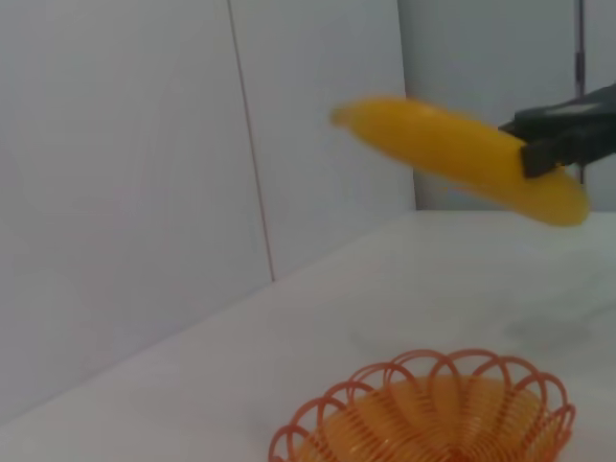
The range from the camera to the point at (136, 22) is 602 millimeters.
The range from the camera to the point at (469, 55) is 987 millimeters.
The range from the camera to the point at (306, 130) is 828 millimeters.
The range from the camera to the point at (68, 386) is 559 millimeters.
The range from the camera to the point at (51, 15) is 533 millimeters.
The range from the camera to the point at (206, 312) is 690 millimeters.
